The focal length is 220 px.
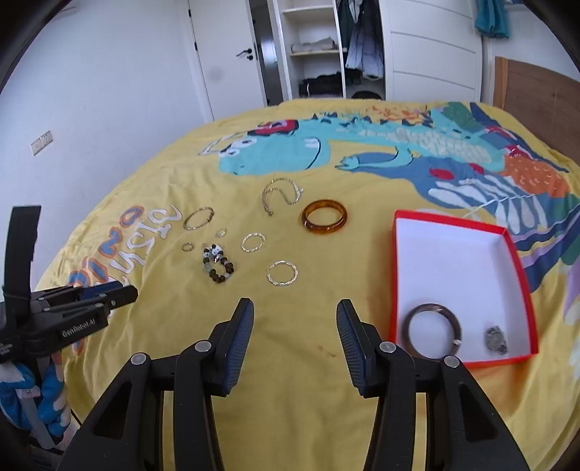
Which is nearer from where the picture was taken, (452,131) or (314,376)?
(314,376)

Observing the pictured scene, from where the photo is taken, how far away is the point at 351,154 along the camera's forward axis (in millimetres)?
507

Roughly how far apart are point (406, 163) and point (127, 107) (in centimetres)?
195.8

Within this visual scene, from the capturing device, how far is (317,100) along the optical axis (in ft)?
3.247

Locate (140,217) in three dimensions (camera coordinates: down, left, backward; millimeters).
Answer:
(-73, 377, -447)

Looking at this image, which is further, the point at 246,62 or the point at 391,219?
the point at 246,62

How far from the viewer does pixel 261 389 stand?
0.619 feet

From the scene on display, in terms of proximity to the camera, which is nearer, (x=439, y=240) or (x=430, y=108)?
(x=439, y=240)

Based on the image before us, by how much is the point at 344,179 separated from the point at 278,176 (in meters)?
0.137

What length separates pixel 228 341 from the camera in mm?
79

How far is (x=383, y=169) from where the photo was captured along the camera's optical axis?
1.436ft

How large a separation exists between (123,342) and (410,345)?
1.211 feet

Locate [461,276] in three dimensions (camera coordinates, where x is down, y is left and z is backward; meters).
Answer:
(0.040, -0.228, -0.244)

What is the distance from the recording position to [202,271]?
1.043ft

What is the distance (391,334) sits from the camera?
196mm

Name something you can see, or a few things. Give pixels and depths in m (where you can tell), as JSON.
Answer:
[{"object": "red box", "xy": [395, 275], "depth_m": 0.232}, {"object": "wooden headboard", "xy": [537, 105]}, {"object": "white door", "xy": [232, 54]}, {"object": "twisted silver ring", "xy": [282, 274]}, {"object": "dark bangle", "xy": [433, 332]}, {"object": "open wardrobe", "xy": [319, 51]}]

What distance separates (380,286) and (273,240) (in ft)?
0.563

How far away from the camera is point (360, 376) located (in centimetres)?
6.8
